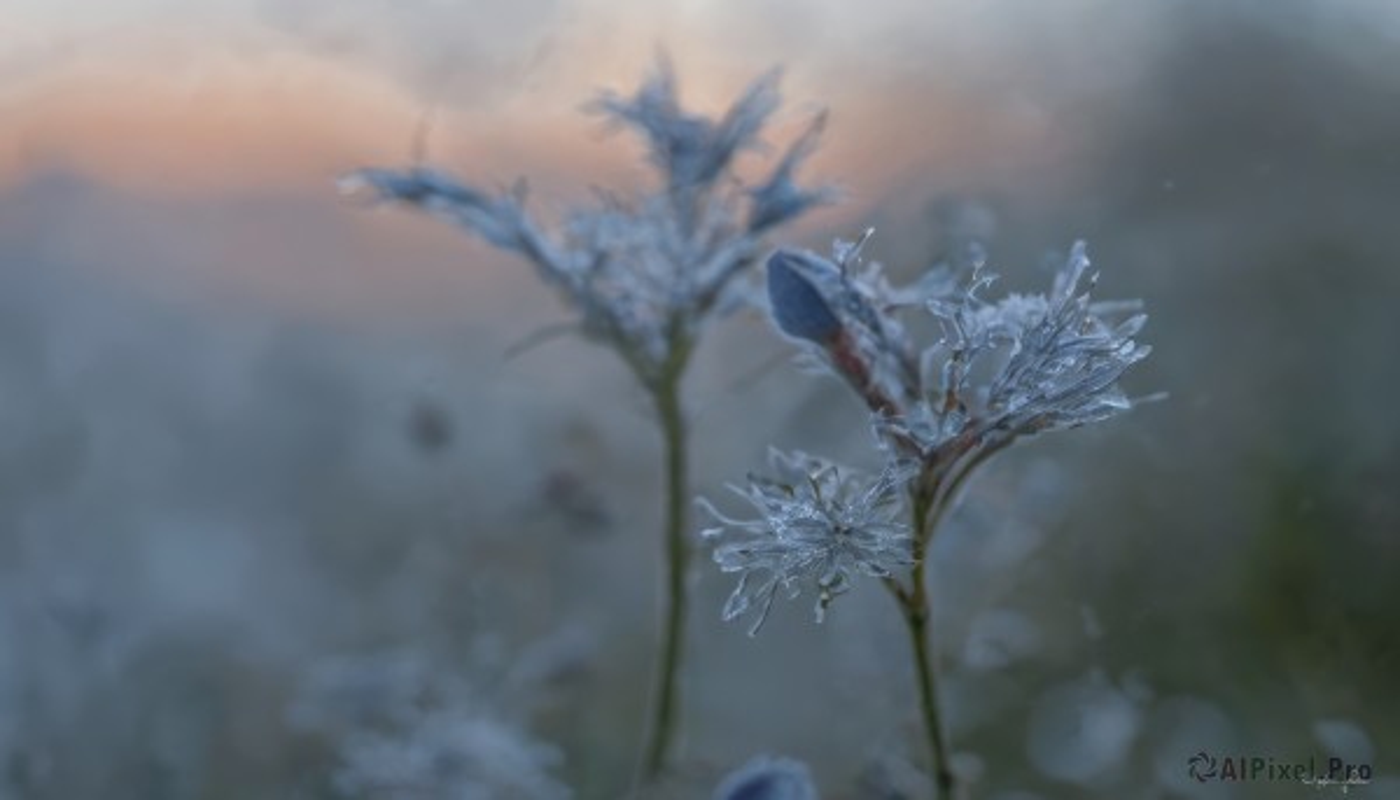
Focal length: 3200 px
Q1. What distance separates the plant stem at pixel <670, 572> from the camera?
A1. 335 mm, roughly.

